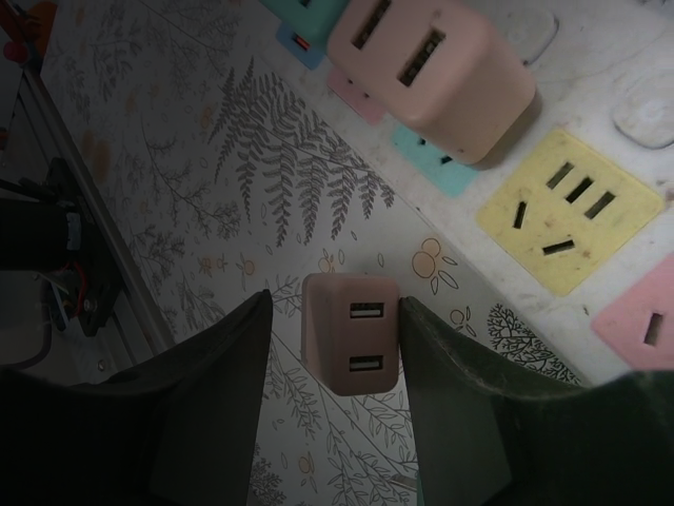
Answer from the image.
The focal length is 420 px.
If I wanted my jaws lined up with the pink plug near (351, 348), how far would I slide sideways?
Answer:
Right by 0.2 inches.
